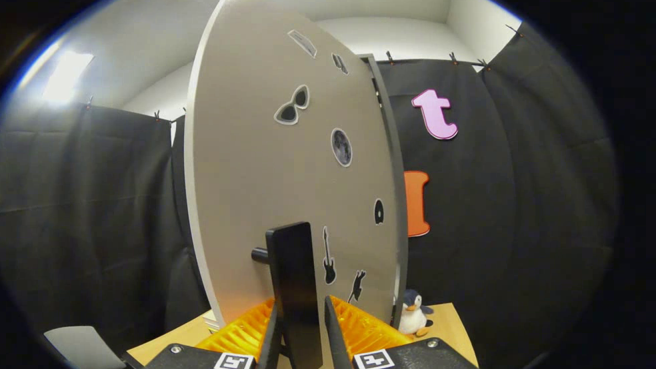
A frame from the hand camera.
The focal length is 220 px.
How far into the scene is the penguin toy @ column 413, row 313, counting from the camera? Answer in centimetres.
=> Depth: 61.0cm.
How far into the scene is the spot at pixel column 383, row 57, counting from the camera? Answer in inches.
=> I'd say 38.8in.
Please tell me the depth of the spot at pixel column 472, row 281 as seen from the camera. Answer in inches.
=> That's 29.0in.
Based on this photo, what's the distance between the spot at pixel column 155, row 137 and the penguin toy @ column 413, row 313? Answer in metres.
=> Somewhere around 1.606m.
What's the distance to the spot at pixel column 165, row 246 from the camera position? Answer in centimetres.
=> About 86.7cm.
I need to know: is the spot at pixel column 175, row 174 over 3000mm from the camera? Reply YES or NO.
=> NO.
